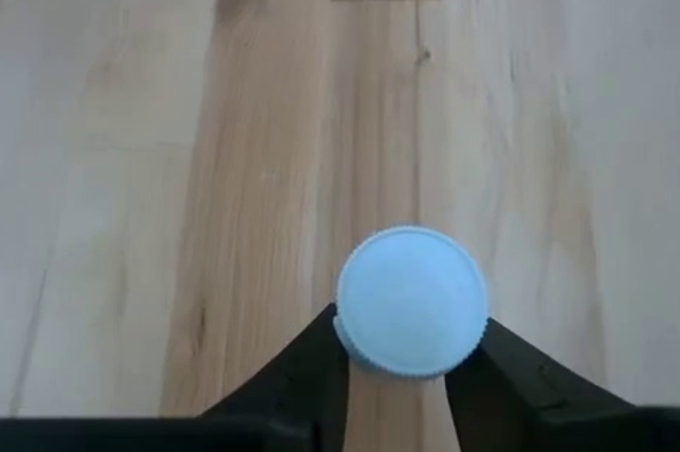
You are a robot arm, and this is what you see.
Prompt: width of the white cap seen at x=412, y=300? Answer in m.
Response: Looks like 0.025 metres.

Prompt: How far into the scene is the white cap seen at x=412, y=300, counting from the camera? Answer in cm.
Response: Its depth is about 7.8 centimetres.

